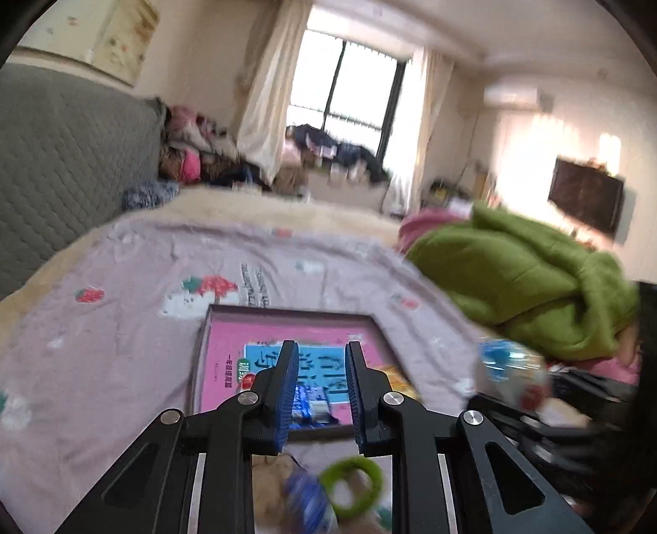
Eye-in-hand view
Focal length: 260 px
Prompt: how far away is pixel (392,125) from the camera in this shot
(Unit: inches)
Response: 126.6 in.

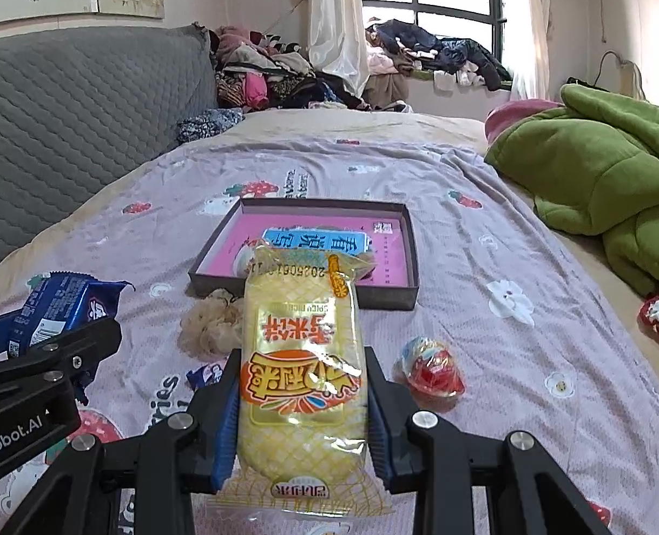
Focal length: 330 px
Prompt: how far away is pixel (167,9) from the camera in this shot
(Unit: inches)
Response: 52.1 in.

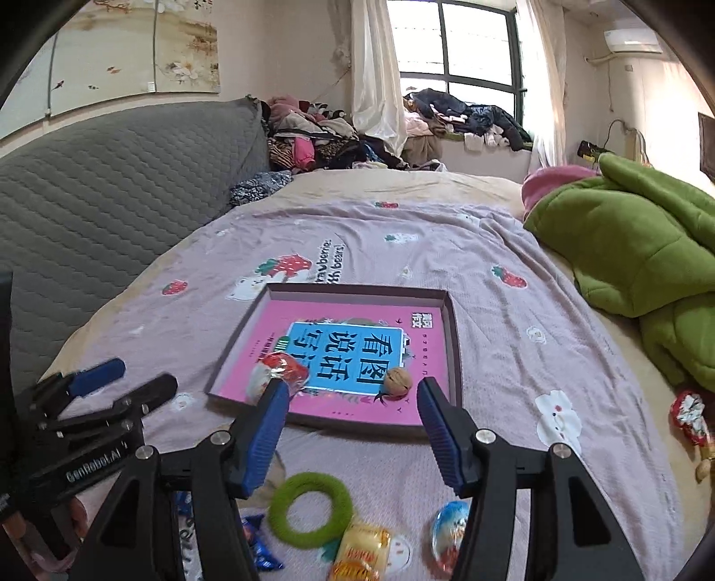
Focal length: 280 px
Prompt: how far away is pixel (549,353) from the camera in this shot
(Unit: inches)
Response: 12.6 in.

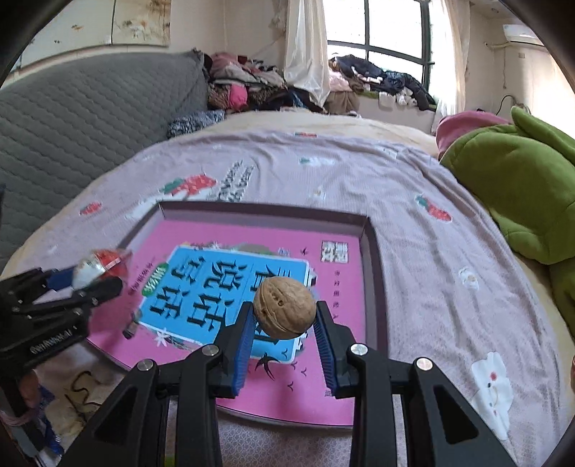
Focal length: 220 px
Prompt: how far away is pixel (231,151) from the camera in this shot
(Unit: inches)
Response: 20.6 in.

